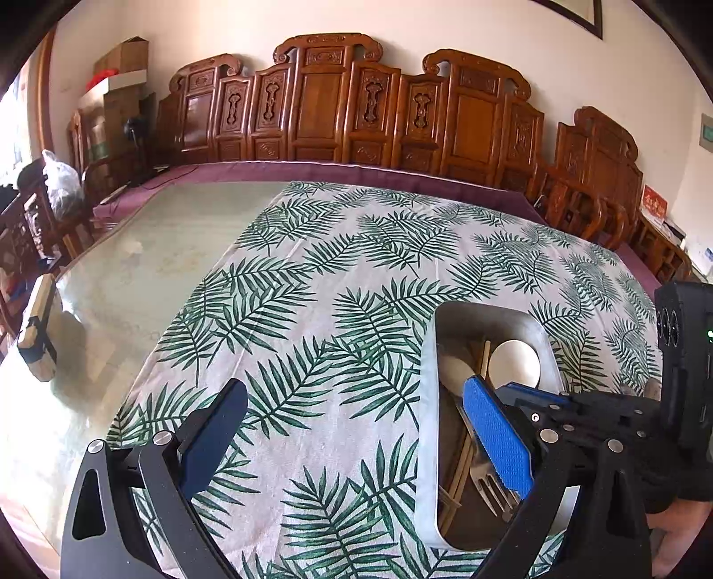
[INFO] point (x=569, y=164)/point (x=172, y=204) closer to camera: point (x=172, y=204)
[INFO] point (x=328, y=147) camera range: 43.2 in
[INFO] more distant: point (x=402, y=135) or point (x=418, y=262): point (x=402, y=135)
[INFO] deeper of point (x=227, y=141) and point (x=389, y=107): point (x=227, y=141)
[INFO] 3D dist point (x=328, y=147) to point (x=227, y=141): 21.8 in
